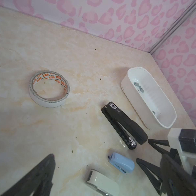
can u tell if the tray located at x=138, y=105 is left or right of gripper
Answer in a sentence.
With the gripper as reference, the tray located at x=138, y=105 sits to the right.
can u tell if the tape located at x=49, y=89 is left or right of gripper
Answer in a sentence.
With the gripper as reference, the tape located at x=49, y=89 sits to the left.
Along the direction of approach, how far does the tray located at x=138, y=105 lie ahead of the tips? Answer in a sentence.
The forward distance from the fingertips along the gripper's pointing direction to the tray located at x=138, y=105 is 29.1 cm.
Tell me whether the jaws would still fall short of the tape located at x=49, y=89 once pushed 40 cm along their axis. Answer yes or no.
no
